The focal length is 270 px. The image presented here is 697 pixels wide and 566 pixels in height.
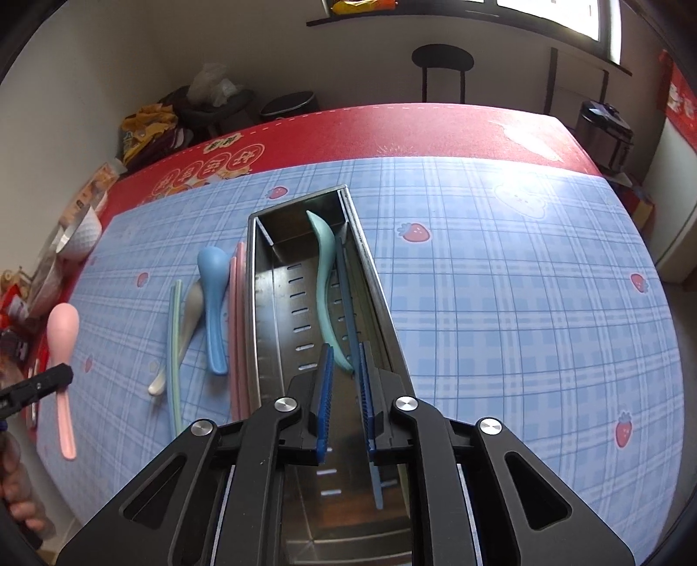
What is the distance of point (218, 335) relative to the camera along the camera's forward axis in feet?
0.714

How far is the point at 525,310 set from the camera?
179 millimetres

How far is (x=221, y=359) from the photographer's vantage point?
20.0 cm

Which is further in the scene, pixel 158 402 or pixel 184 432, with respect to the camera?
pixel 158 402

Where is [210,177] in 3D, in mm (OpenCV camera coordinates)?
(-230, -192, 395)

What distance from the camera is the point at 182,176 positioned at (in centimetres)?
43.8

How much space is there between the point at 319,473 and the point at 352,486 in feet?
0.081

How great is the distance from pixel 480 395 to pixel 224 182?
427mm

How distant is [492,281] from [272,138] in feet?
1.403

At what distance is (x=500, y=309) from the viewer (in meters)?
0.185

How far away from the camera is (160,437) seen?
180mm

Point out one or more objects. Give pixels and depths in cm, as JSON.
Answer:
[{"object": "metal tray", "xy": [261, 304], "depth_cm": 19.8}]

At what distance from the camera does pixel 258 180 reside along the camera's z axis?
34.5 cm

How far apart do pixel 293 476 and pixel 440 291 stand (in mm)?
178

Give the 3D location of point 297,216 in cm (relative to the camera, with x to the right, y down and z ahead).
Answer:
(-4.4, -6.9, 24.6)

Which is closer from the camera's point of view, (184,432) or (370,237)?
(184,432)

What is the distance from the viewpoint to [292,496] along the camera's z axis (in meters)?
0.144

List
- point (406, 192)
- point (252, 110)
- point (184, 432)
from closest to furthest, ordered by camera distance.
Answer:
point (184, 432) < point (406, 192) < point (252, 110)
